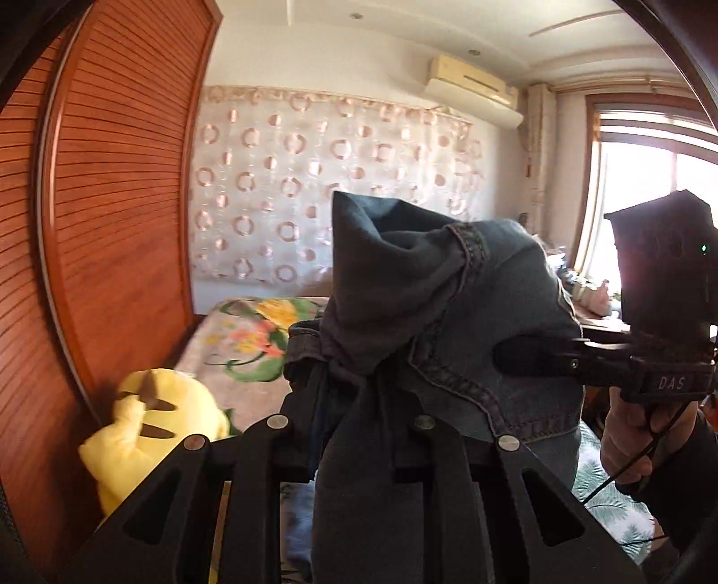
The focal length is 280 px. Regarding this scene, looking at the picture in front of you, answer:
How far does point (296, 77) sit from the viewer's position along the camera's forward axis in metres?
1.33

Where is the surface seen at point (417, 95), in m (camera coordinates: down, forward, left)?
(-1.419, 1.478, -0.451)

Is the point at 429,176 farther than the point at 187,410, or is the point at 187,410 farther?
the point at 429,176

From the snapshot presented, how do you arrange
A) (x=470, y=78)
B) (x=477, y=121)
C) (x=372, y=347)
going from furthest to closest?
1. (x=477, y=121)
2. (x=470, y=78)
3. (x=372, y=347)

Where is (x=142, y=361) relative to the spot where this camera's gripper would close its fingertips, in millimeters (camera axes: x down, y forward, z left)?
(128, 454, 571)

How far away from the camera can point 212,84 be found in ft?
4.04

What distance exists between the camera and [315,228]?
69.46 inches

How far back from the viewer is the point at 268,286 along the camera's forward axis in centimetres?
185.9

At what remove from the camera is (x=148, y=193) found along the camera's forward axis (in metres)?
0.56

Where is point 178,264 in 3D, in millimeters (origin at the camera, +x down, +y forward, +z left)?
(-132, 841, 612)

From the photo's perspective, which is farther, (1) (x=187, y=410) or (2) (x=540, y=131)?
(2) (x=540, y=131)

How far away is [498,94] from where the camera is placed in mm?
1342

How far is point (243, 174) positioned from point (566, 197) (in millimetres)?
2208

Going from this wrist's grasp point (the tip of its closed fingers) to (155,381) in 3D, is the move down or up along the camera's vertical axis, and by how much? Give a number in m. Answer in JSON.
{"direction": "down", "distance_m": 0.110}

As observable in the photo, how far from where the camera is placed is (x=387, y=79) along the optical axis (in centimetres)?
141.1

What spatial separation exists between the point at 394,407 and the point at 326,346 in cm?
4.1

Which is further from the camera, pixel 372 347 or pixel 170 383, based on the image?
pixel 170 383

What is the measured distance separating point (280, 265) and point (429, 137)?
4.449 ft

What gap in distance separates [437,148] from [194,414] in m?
1.97

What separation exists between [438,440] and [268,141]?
184.4cm

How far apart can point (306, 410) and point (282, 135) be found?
5.968ft

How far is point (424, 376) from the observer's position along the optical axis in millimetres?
105

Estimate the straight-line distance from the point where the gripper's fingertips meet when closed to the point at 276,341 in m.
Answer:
0.85

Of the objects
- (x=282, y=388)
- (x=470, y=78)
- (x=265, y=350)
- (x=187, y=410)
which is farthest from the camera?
(x=470, y=78)

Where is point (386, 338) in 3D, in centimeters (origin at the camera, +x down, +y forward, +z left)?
(1.3, 10.1, -1.3)

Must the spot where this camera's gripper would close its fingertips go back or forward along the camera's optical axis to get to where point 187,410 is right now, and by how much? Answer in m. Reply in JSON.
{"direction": "forward", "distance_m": 0.286}

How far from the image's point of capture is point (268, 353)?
857 millimetres
